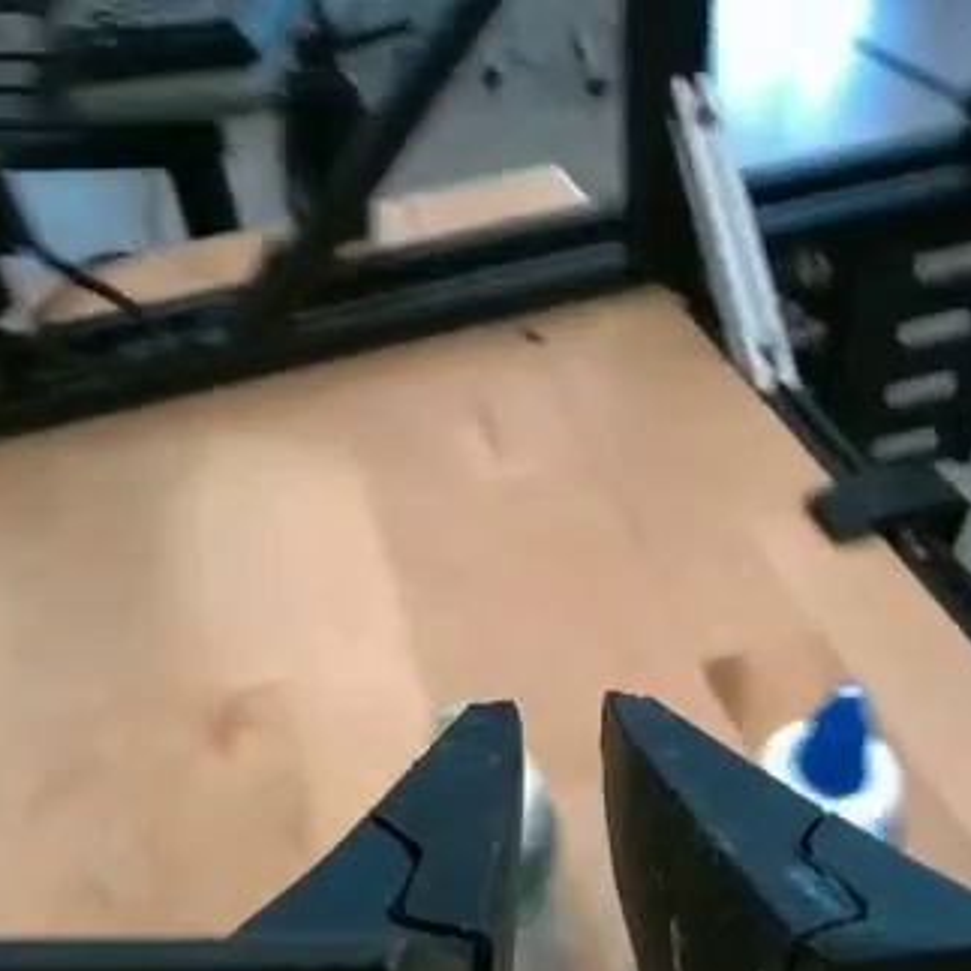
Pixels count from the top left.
[INFO] the blue-tipped bottle near <831, 756> target offset from fingertips: Right: 6.1 centimeters, then down: 4.6 centimeters, then forward: 6.7 centimeters.
